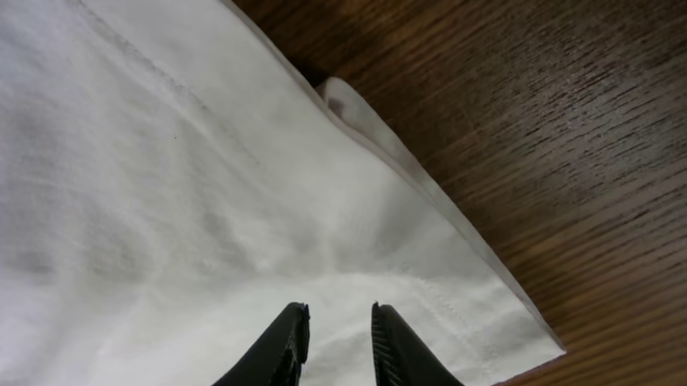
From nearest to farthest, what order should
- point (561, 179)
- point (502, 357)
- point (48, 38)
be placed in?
point (48, 38)
point (561, 179)
point (502, 357)

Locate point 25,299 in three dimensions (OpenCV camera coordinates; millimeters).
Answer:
(-113, 39, 124)

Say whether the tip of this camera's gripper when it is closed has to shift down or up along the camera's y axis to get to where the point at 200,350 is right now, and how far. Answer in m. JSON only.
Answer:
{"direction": "down", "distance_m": 0.030}

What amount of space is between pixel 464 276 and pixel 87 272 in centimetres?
12.9

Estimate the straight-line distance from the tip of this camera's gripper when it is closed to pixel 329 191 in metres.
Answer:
0.04

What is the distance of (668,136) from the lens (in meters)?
0.10

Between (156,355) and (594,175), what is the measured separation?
173 mm

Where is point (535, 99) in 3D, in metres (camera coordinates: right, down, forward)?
(0.053, -0.025, 0.095)

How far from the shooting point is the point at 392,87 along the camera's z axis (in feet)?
0.30

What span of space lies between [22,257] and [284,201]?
9.2cm

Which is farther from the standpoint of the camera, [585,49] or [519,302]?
[519,302]

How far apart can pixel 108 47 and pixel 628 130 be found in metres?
0.14

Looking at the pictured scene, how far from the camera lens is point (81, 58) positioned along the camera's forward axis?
0.09 metres

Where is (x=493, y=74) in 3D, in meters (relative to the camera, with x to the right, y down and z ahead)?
(0.040, -0.031, 0.091)

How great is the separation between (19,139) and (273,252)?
0.08 m

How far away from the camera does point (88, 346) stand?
0.14 meters

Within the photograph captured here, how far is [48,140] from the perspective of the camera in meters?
0.10

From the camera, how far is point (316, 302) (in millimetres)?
127

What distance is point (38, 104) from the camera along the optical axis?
0.299 feet

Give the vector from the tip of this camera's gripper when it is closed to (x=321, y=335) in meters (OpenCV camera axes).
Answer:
(-0.007, 0.021, 0.041)

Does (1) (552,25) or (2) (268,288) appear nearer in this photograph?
(1) (552,25)

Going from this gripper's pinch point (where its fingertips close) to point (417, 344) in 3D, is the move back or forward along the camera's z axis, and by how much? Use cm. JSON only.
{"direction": "back", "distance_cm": 2.7}

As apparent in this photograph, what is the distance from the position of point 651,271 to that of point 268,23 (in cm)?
15.3

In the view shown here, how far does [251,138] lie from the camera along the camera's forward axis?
0.10 metres

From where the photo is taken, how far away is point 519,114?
9.6cm

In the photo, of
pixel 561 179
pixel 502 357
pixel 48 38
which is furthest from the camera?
pixel 502 357

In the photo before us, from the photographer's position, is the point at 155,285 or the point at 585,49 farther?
the point at 155,285
